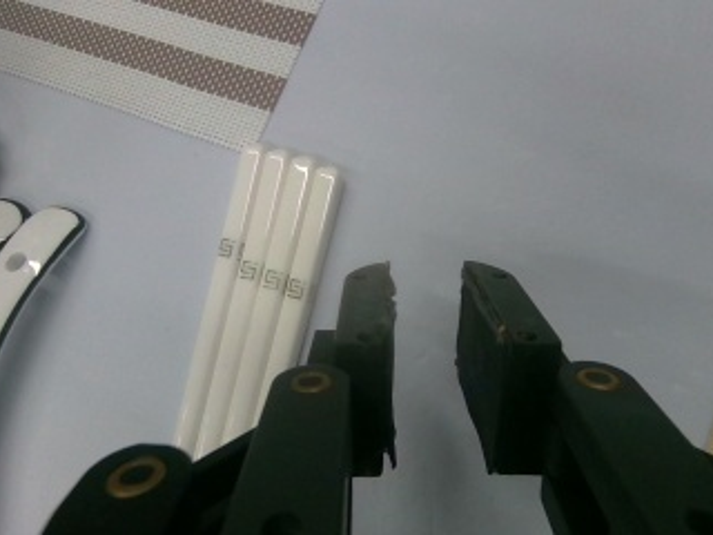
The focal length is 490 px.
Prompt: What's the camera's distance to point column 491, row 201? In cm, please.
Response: 13 cm

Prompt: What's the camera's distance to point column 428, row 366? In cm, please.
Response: 12 cm

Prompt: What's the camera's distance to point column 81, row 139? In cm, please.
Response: 16 cm

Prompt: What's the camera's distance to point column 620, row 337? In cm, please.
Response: 11 cm

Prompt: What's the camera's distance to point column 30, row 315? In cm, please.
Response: 15 cm

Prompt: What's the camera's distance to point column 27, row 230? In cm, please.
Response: 15 cm

